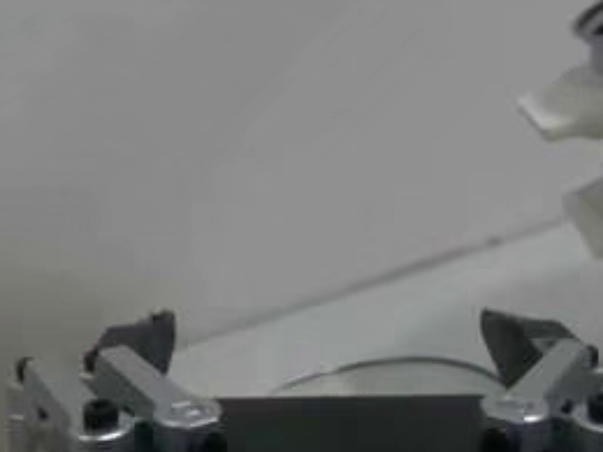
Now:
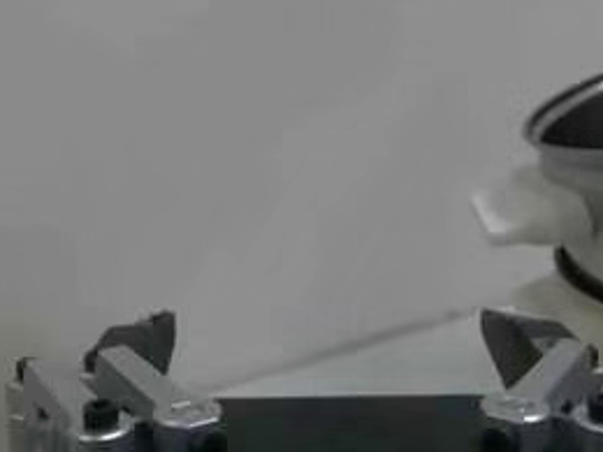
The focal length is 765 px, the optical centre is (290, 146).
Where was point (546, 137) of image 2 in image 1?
[597, 32]
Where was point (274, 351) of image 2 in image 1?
[316, 282]
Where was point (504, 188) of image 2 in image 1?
[555, 87]
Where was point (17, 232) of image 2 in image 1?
[57, 173]
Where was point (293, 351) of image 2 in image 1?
[334, 281]
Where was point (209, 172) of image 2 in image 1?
[245, 105]
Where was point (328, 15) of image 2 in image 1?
out of view
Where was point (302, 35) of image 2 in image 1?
out of view
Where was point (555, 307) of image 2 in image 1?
out of view
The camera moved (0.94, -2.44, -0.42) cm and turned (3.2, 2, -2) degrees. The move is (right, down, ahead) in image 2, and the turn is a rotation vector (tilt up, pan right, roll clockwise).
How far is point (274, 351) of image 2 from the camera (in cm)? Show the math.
Match in image 1: (316, 282)
Lens distortion: small
With the camera's turn undone = (316, 282) rotated by (-3.2, -2, 2) degrees = (284, 327)
Disparity in y = 327 − 351 = -24 px
Pixels from centre = 327 − 146 = 181 px
Depth = (focal length × move down − pixels from centre × move ahead) / disparity = (765 × (-2.44) − 181 × (-0.42)) / (-24) = (-1866.6 − (-76.02)) / (-24) = -1790.58 / (-24) = 74.6 cm
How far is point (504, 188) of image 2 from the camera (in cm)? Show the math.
Match in image 1: (555, 87)
Lens distortion: small
With the camera's turn undone = (555, 87) rotated by (-3.2, -2, 2) degrees = (526, 139)
Disparity in y = 139 − 188 = -49 px
Pixels from centre = 139 − 146 = -7 px
Depth = (focal length × move down − pixels from centre × move ahead) / disparity = (765 × (-2.44) − (-7) × (-0.42)) / (-49) = (-1866.6 − 2.94) / (-49) = -1869.54 / (-49) = 38.2 cm
